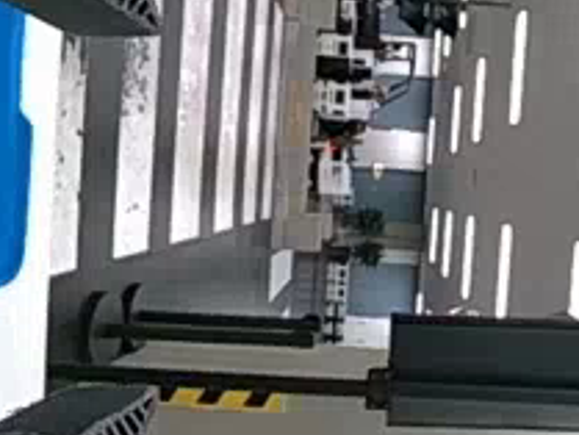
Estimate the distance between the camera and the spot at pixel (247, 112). 16.1 feet
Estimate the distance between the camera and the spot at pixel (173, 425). 7.9 feet
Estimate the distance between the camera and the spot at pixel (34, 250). 2.0 feet
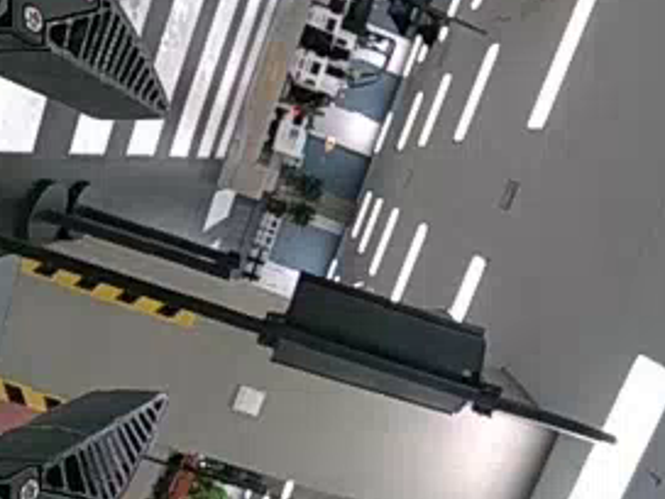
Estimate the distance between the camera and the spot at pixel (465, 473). 8.2 feet
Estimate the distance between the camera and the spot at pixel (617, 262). 8.4 feet
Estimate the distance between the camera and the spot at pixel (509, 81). 16.8 feet
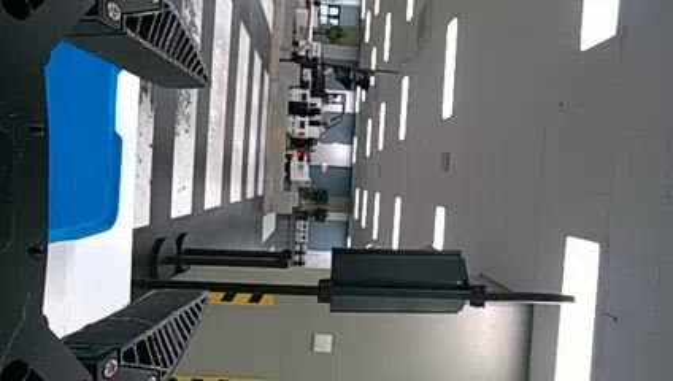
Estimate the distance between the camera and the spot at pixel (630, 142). 5.8 feet
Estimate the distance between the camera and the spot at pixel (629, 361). 5.5 feet
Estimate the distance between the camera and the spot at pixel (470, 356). 7.7 feet
